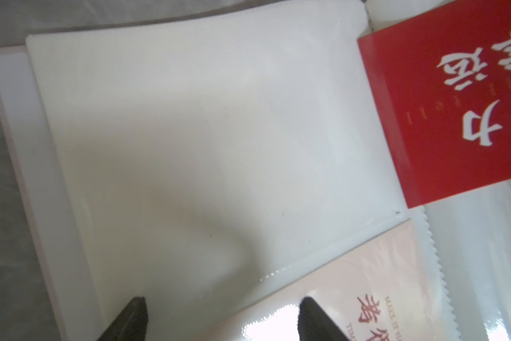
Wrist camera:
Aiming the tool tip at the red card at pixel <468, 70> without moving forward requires one hundred twenty-seven millimetres right and seventy-six millimetres up.
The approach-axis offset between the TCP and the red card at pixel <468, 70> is seventy-two millimetres.
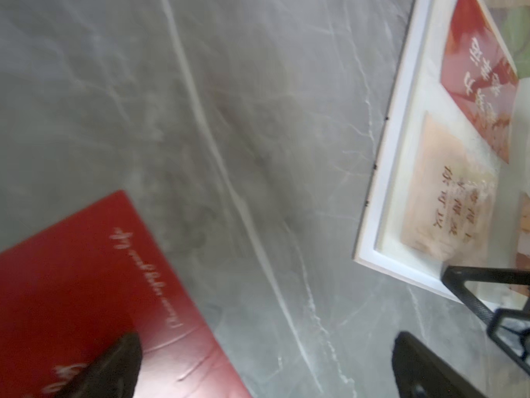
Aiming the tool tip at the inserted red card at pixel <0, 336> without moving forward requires eighty millimetres left and nineteen millimetres up.
